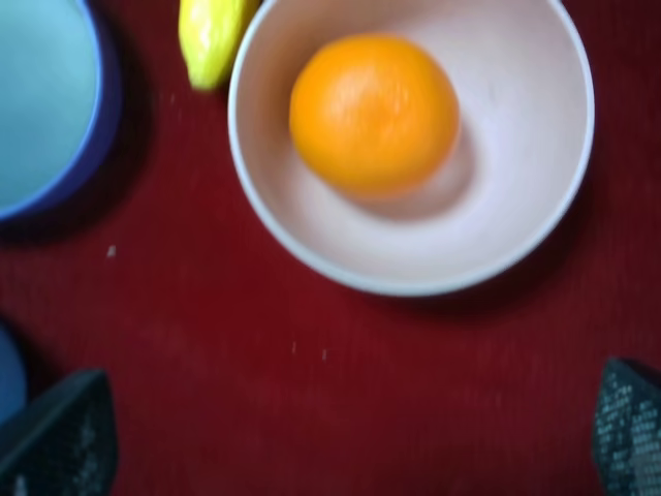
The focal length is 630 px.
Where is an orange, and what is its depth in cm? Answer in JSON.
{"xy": [375, 105], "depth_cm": 26.0}
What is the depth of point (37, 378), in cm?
34.5
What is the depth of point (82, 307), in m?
0.342
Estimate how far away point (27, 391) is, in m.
0.336
